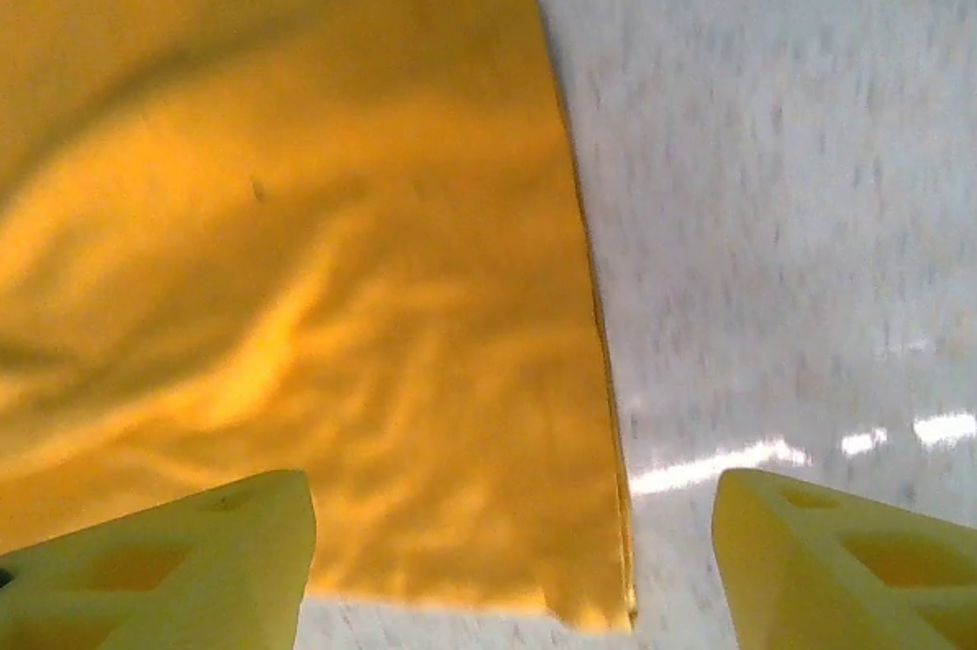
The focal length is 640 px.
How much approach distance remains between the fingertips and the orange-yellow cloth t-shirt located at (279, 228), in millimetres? That'd be 128 millimetres.
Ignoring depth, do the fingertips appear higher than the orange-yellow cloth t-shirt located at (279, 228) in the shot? No.
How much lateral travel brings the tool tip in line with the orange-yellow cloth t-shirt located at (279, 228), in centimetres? Just about 7.6 centimetres to the left.
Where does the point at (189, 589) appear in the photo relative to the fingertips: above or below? The point at (189, 589) appears below the fingertips in the photo.
